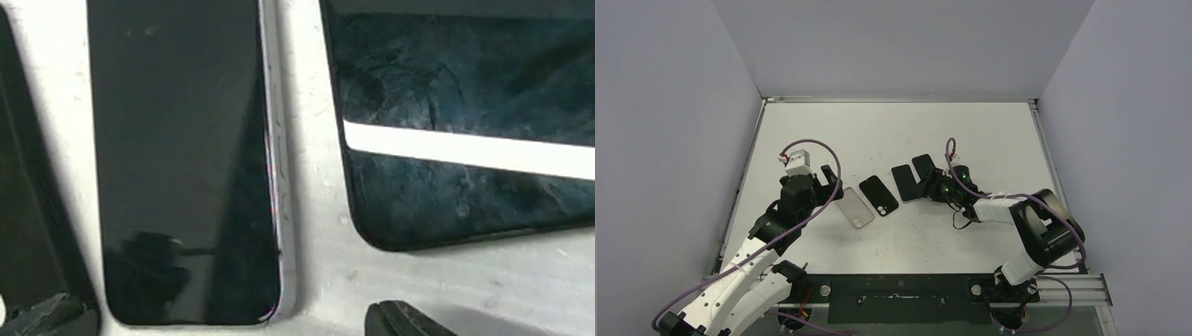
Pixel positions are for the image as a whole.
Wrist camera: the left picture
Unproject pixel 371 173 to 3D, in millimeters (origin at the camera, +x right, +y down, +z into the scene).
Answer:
(18, 2, 166)

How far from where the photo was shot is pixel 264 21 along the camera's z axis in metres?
0.188

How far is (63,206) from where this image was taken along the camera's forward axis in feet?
0.774

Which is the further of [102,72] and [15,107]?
[15,107]

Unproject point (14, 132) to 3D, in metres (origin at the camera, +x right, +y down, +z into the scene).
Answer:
(-0.105, -0.013, 0.234)

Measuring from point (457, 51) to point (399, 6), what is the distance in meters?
0.019

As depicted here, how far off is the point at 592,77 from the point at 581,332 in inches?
2.19

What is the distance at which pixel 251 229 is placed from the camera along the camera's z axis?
0.183 meters

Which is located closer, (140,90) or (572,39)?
(572,39)

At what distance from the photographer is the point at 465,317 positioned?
0.529ft

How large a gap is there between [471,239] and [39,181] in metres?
0.157

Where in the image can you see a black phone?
(485, 52)

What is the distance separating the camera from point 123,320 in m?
0.206

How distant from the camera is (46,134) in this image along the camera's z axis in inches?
9.55

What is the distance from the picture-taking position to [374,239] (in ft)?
0.544

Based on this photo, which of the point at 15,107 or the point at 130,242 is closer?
the point at 130,242

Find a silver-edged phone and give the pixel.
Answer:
(186, 98)

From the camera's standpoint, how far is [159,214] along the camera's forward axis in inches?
7.90

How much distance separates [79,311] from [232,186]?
0.209 feet
